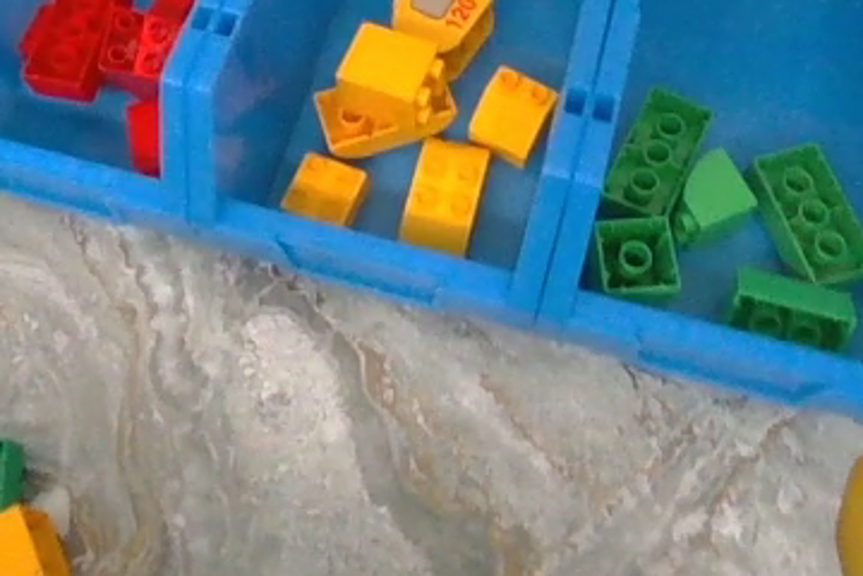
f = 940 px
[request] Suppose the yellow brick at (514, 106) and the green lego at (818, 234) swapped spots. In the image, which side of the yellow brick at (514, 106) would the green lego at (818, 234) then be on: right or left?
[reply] left
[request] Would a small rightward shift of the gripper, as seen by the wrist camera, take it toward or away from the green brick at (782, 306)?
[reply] toward
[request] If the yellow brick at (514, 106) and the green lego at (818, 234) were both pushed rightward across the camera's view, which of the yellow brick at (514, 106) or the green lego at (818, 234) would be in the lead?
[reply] the green lego
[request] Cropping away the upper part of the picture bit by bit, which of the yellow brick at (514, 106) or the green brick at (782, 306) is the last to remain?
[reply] the green brick
